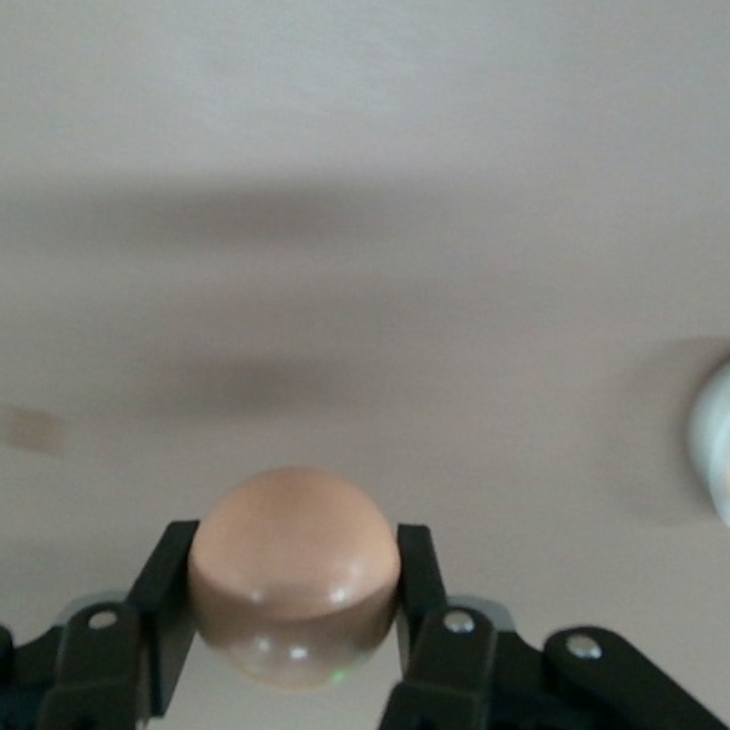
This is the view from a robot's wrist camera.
**Is the small smooth orange-brown oval egg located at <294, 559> too wide for gripper fingers that max out at 4 in?**
no

**Seen from the wrist camera, is moving the bowl located at <727, 406> toward the small smooth orange-brown oval egg a move to the right or to the left?**
left

**Toward the small smooth orange-brown oval egg: does the bowl located at <727, 406> go closer to the camera or farther from the camera?**
closer

